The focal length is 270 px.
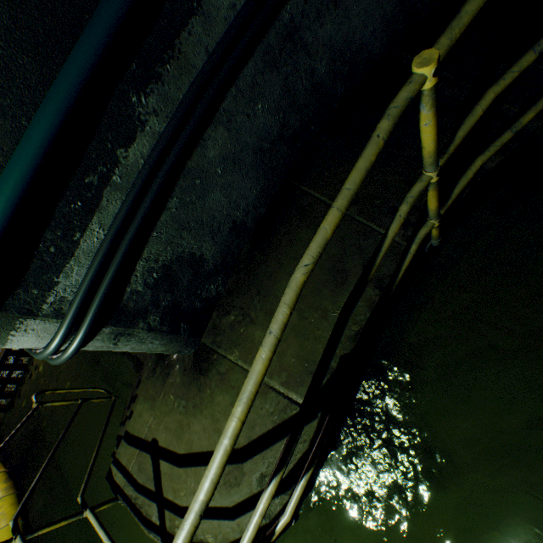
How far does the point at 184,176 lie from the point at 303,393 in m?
1.74

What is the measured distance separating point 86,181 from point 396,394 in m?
2.86

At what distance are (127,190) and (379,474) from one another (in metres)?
2.99

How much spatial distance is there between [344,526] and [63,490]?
4.47 m

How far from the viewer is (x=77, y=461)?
14.6 feet

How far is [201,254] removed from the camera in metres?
2.26

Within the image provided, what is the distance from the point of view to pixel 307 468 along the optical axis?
1.50 meters

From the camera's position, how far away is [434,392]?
2334 millimetres

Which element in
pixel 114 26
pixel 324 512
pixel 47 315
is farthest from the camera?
pixel 324 512

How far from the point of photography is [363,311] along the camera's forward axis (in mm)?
1871

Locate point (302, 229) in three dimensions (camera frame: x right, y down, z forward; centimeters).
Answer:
(27, -36, 234)

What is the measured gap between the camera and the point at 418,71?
778mm

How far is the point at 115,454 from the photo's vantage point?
2676 mm

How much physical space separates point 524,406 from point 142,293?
116 inches

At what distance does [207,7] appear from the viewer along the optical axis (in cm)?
154

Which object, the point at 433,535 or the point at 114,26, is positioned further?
the point at 433,535

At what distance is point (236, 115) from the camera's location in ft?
6.54

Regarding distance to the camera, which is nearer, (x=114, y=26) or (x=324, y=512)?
(x=114, y=26)

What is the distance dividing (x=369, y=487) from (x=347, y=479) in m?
0.19

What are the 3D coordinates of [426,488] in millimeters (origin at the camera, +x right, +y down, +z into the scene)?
(1242, 1739, 2178)

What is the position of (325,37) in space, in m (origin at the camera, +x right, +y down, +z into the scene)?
(0.41, -1.79, 2.08)

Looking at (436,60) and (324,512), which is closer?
(436,60)

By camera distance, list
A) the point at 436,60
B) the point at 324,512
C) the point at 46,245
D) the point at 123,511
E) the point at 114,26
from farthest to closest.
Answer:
the point at 123,511 → the point at 324,512 → the point at 46,245 → the point at 114,26 → the point at 436,60
